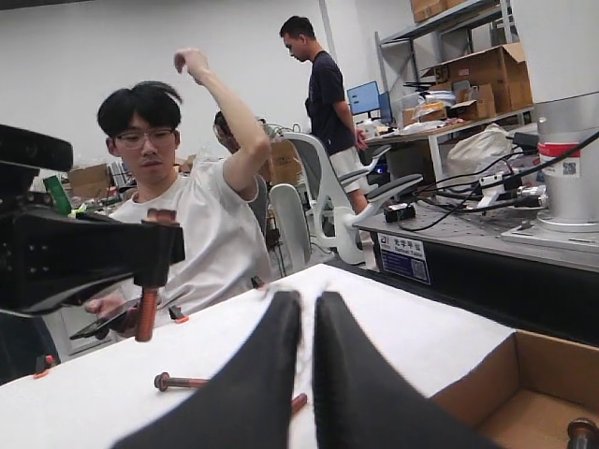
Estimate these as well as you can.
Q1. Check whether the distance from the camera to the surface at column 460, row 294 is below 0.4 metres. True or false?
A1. false

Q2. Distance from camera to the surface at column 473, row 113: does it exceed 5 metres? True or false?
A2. false

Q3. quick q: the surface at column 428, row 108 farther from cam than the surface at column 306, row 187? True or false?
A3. true

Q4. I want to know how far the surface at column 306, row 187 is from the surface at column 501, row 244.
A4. around 1.75 metres

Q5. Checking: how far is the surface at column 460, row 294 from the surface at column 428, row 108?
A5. around 2.83 metres

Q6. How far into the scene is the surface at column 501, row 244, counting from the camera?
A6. around 0.55 metres

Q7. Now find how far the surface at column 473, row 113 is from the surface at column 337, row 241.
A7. around 1.84 metres

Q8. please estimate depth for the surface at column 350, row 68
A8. around 4.71 metres

